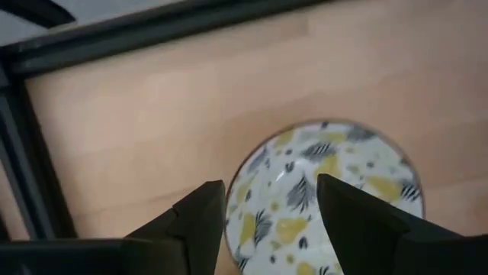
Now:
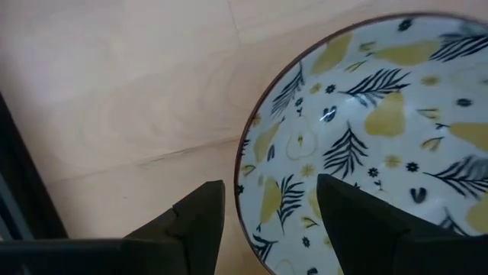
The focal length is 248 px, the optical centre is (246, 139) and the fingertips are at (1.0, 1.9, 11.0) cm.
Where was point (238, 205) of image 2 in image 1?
[225, 232]
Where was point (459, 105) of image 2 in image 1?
[368, 166]
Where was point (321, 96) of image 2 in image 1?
[283, 157]
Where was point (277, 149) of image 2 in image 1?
[253, 193]
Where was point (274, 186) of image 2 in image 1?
[250, 219]
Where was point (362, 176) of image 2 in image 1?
[314, 211]
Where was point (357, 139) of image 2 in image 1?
[309, 184]
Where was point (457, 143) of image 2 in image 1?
[371, 189]
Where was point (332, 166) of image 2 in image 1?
[293, 203]
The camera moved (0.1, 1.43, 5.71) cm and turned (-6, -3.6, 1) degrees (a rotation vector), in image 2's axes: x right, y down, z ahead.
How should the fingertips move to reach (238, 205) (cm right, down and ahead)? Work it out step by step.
In image 1: (225, 232)
Lens distortion: small
With the camera's turn undone = (225, 232) rotated by (6, 3.6, -1) degrees = (242, 203)
Parallax in x = 242 - 238 = 4 px, too small to triangulate
Depth ~ 9.7 cm
Right of the camera = (x - centre x) * depth / focal length = (238 - 246) * 9.7 / 248 = -0.3 cm
Down from the camera = (y - centre y) * depth / focal length = (205 - 139) * 9.7 / 248 = 2.6 cm
From the fingertips = (right, down, depth) - fingertips = (-0.3, 2.6, 9.7) - (1.0, 1.9, 11.0) = (-1.3, 0.7, -1.3) cm
Is that point where the fingertips would close? yes
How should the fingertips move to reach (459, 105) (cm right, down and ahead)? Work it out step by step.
In image 1: (368, 166)
Lens distortion: small
With the camera's turn undone = (368, 166) rotated by (6, 3.6, -1) degrees = (387, 138)
Parallax in x = 387 - 459 = -72 px
Pixels from centre = 387 - 246 = 141 px
Depth = (focal length * move right - pixels from centre * move ahead) / parallax = (248 * 0.1 - 141 * 5.71) / (-72) = (24.8 - 805.11) / (-72) = -780.31 / (-72) = 10.8 cm
Right of the camera = (x - centre x) * depth / focal length = (459 - 246) * 10.8 / 248 = 9.3 cm
Down from the camera = (y - centre y) * depth / focal length = (105 - 139) * 10.8 / 248 = -1.5 cm
From the fingertips = (right, down, depth) - fingertips = (9.3, -1.5, 10.8) - (1.0, 1.9, 11.0) = (8.3, -3.4, -0.2) cm
Is that point where the fingertips would close? no
